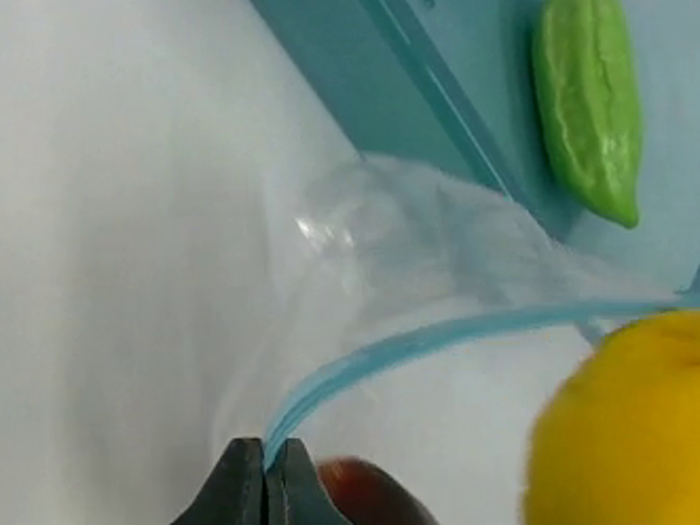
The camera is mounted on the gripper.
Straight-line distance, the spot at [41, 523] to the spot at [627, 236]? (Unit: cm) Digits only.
34.2

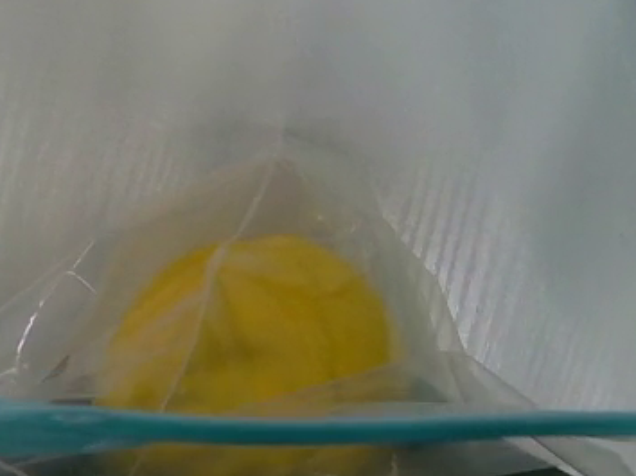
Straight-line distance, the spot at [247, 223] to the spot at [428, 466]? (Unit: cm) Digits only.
6.9

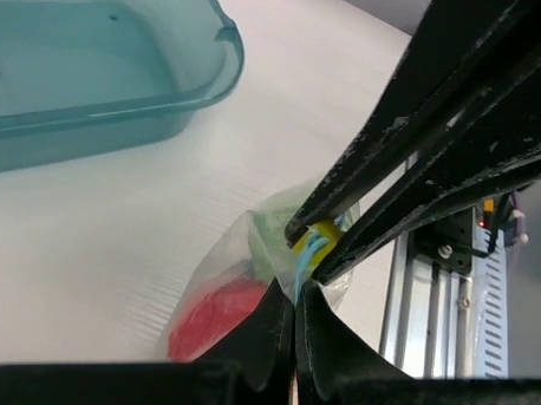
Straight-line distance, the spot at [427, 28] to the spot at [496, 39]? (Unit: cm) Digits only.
1.4

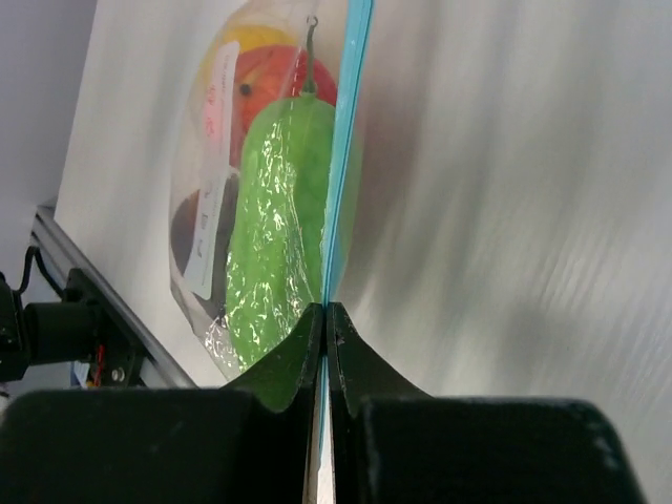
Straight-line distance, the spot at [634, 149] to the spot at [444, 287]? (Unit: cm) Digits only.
9.3

